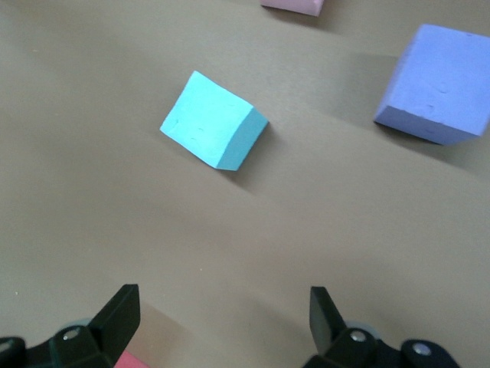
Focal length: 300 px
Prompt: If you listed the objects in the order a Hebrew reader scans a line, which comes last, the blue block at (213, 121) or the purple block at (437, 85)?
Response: The blue block

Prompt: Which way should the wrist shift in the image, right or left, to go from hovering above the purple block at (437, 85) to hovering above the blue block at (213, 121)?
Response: Left

